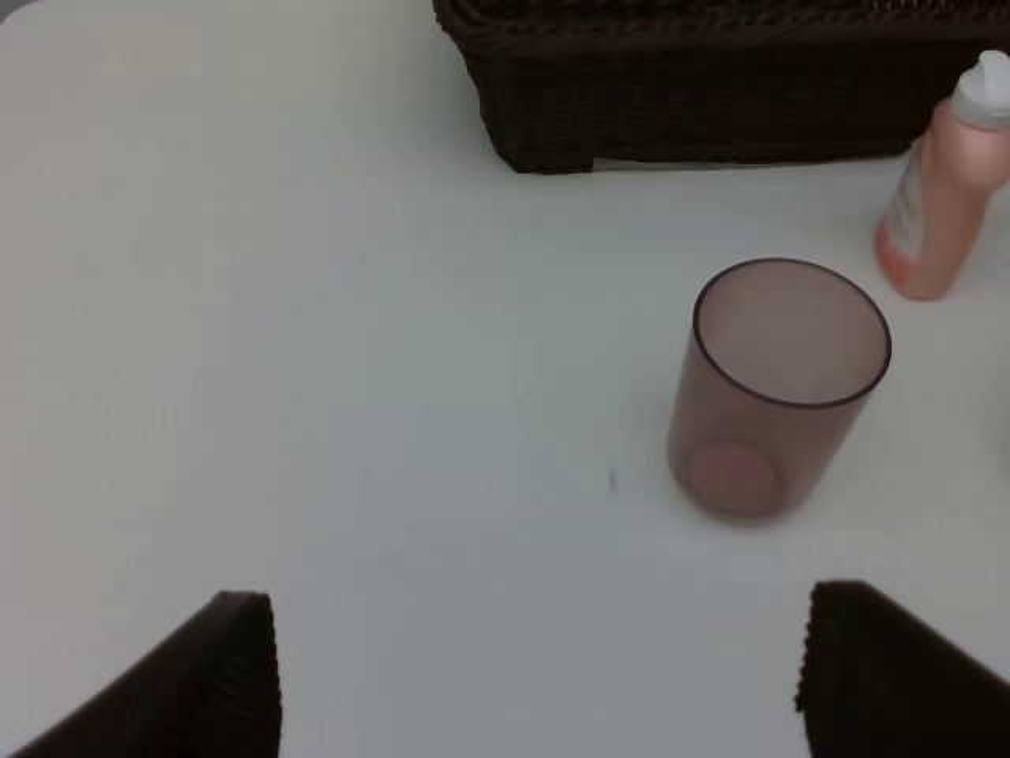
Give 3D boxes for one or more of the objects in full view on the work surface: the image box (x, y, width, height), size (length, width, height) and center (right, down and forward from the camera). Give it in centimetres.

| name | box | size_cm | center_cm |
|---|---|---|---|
| translucent brown cup | [668, 259, 224, 261] | [6.6, 6.6, 9.9] | [10.1, 1.2, 37.8] |

